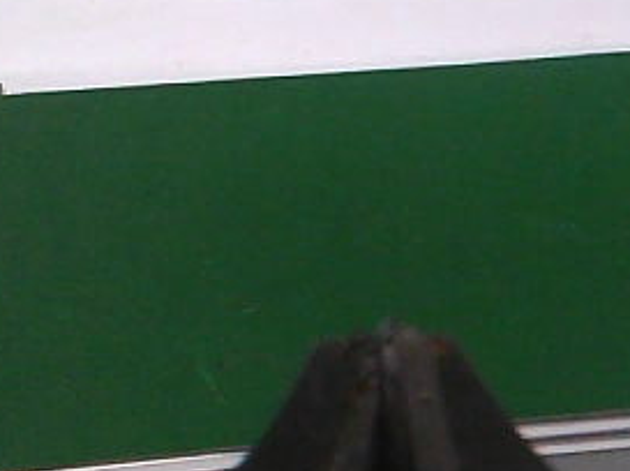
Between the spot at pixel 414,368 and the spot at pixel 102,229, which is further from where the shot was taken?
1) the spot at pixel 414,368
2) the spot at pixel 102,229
2
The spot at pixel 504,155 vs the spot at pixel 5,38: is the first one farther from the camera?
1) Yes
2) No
2
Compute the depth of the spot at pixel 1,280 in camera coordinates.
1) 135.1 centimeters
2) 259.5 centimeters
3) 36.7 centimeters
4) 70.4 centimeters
3
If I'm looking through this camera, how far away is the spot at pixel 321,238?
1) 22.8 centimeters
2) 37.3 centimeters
2
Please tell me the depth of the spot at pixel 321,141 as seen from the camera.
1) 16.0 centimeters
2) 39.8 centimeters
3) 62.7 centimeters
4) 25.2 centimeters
2
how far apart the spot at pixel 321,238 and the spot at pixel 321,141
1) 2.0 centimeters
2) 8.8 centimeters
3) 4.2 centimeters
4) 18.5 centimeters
3
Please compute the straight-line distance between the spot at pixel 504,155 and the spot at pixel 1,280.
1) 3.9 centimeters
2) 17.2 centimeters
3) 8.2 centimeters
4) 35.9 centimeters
2
